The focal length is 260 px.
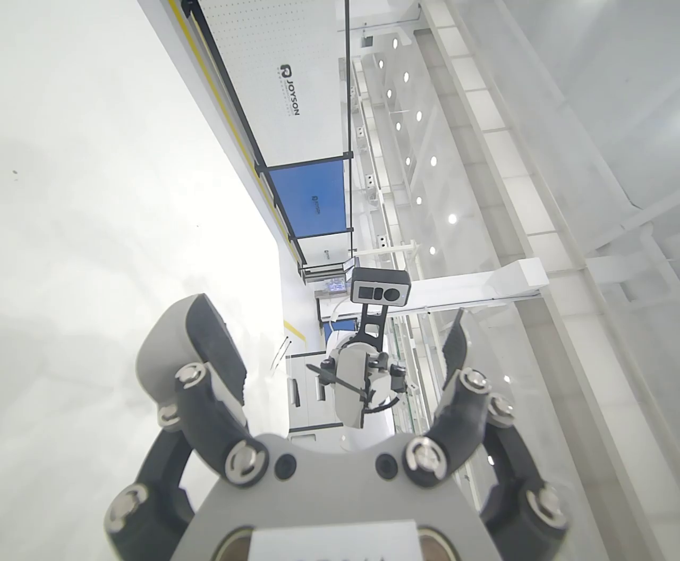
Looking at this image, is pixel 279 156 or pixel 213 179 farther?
pixel 279 156

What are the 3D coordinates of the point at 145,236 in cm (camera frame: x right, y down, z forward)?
(-20.4, -6.4, 25.6)

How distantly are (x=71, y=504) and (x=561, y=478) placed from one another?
413.4 cm

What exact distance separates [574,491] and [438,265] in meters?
3.632

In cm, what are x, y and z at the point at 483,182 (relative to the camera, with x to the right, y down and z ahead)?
(223.5, -171.6, 359.4)

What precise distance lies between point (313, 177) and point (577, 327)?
9.886 ft

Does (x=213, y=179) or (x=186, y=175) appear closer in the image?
(x=186, y=175)

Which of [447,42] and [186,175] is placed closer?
[186,175]

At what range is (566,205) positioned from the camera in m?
2.616

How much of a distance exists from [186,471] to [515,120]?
4527 mm

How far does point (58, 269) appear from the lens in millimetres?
170

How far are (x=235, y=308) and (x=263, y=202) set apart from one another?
238.2cm

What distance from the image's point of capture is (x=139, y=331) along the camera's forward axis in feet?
0.771

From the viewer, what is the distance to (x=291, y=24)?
1534mm

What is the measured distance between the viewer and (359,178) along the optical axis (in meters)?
5.525

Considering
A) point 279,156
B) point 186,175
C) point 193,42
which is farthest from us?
point 279,156

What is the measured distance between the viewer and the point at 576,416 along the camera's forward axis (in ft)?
8.079

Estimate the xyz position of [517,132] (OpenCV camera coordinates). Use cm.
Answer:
(237.2, -212.8, 306.1)

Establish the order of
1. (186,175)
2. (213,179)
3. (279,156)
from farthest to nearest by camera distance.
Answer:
(279,156)
(213,179)
(186,175)

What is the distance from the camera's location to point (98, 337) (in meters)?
0.193

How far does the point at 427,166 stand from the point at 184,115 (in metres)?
5.257

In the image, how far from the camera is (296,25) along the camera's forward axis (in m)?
1.539

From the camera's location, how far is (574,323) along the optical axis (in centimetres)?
231.6
